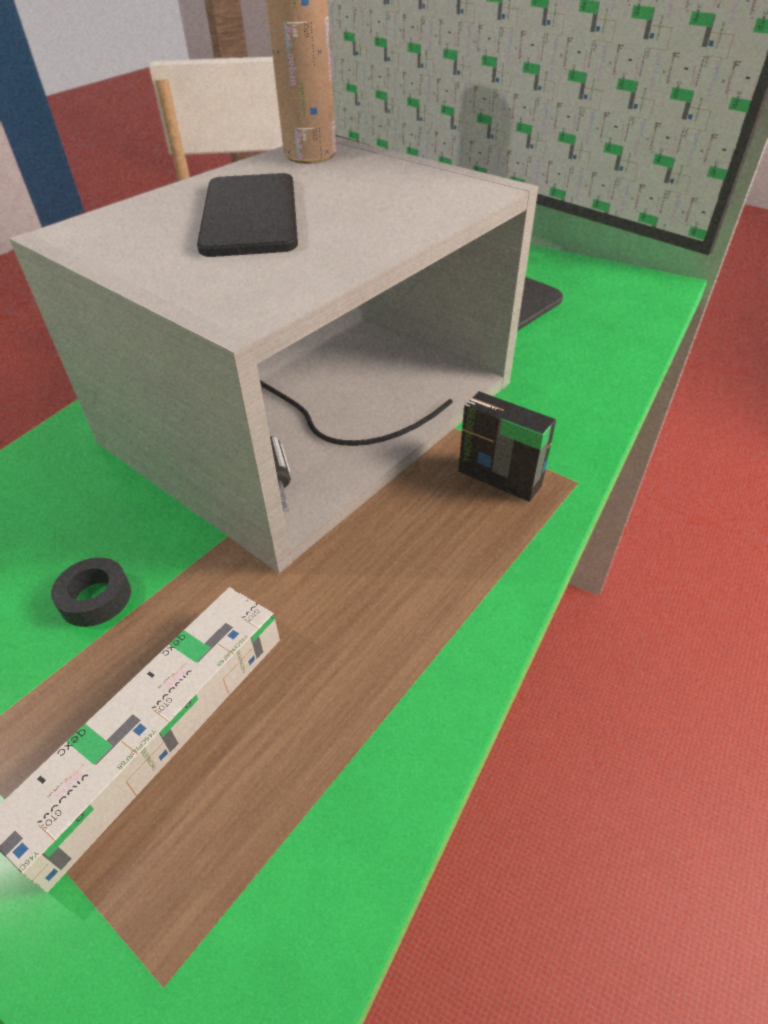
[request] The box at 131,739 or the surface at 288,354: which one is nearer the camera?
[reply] Pretty sure it's the box at 131,739.
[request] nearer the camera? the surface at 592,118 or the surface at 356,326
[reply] The surface at 592,118 is nearer.
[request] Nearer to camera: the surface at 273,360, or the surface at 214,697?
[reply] That would be the surface at 214,697.
